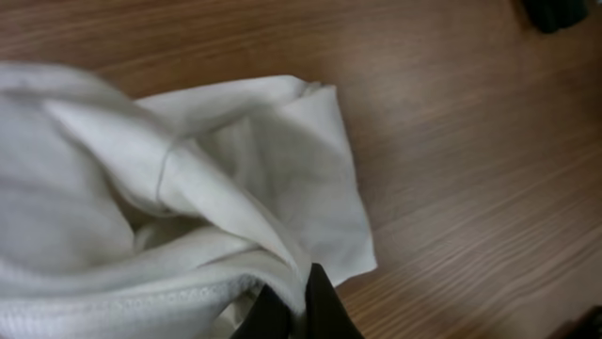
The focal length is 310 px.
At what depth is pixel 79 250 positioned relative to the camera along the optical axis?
0.490ft

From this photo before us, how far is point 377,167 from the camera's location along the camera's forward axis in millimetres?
273

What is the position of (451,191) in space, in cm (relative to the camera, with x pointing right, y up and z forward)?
(15.1, -2.2, 30.6)

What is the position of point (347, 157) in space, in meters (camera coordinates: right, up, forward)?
(0.035, 0.010, 0.235)

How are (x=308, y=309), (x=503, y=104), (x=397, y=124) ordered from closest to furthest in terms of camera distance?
(x=308, y=309)
(x=397, y=124)
(x=503, y=104)

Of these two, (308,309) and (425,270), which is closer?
(308,309)

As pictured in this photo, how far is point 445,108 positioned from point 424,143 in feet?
0.136

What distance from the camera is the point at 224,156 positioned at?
0.204 m

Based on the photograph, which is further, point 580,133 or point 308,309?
point 580,133

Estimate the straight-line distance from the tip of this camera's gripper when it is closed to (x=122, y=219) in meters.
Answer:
0.117

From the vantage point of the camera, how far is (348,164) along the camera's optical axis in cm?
23.5

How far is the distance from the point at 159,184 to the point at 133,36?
0.111 meters

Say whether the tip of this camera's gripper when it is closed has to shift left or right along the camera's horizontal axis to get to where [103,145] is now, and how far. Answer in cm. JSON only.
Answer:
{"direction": "left", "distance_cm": 10.1}

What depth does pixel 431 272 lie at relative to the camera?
0.998ft

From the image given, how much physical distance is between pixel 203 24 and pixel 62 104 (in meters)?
0.103

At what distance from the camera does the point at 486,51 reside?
30.8 cm

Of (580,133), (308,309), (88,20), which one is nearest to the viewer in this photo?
(308,309)

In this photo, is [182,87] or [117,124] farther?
[182,87]

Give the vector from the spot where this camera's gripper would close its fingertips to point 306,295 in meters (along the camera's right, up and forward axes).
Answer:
(0.002, 0.003, -0.019)

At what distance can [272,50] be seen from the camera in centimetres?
23.2

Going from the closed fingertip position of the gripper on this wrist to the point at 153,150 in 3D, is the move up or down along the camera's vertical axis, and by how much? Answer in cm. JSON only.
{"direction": "up", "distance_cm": 4.4}

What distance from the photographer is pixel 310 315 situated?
0.212 feet

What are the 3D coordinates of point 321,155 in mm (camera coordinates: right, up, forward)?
(14, 11, 225)

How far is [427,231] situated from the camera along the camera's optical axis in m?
0.299

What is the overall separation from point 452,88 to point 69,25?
0.311m

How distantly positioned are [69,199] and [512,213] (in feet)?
1.322

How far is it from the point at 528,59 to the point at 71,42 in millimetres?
418
